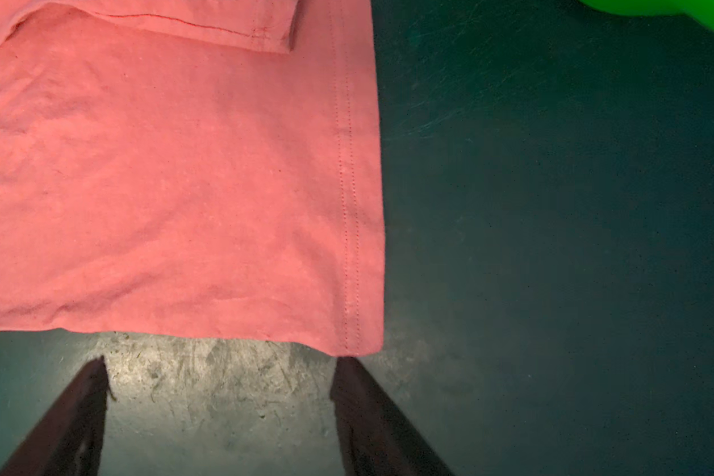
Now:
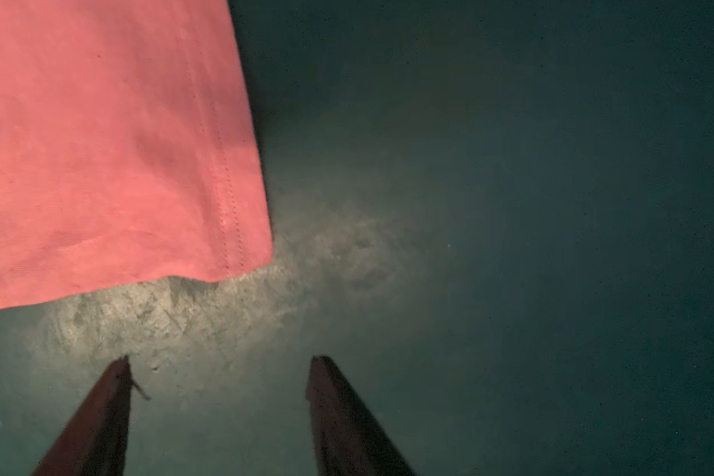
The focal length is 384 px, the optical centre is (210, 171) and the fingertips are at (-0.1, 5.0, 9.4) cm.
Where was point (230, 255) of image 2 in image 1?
[349, 338]
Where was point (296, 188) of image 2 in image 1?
[408, 298]
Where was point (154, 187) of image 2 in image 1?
[299, 271]
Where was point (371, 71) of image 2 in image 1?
[481, 226]
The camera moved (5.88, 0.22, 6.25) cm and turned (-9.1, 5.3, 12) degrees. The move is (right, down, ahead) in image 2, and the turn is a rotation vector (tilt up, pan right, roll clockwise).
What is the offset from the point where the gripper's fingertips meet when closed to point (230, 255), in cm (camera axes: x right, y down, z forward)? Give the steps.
Same point in image 1: (349, 338)
Lens distortion: small
Corrected for the turn = (349, 338) rotated by (9.1, -5.3, -12) degrees = (328, 240)
Disparity in x = 328 - 230 = 98 px
Pixels from centre = 328 - 210 = 118 px
Depth = (focal length * move right - pixels from centre * move ahead) / disparity = (384 * 5.88 - 118 * 6.25) / 98 = (2257.92 - 737.5) / 98 = 1520.42 / 98 = 15.5 cm
Right of the camera: about 0.8 cm
Down from the camera: about 3.2 cm
From the fingertips = (right, down, depth) - fingertips = (0.8, 3.2, 15.5) - (-0.1, 5.0, 9.4) = (0.9, -1.8, 6.1) cm
Between the fingers? no
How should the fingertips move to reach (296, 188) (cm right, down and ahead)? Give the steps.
Same point in image 1: (408, 298)
Lens distortion: small
Corrected for the turn = (408, 298) rotated by (9.1, -5.3, -12) degrees = (374, 193)
Disparity in x = 374 - 296 = 78 px
Pixels from centre = 374 - 210 = 164 px
Depth = (focal length * move right - pixels from centre * move ahead) / disparity = (384 * 5.88 - 164 * 6.25) / 78 = (2257.92 - 1025) / 78 = 1232.92 / 78 = 15.8 cm
Right of the camera = (x - centre x) * depth / focal length = (296 - 210) * 15.8 / 384 = 3.5 cm
Down from the camera = (y - centre y) * depth / focal length = (188 - 171) * 15.8 / 384 = 0.7 cm
From the fingertips = (right, down, depth) - fingertips = (3.5, 0.7, 15.8) - (-0.1, 5.0, 9.4) = (3.6, -4.3, 6.4) cm
Between the fingers? no
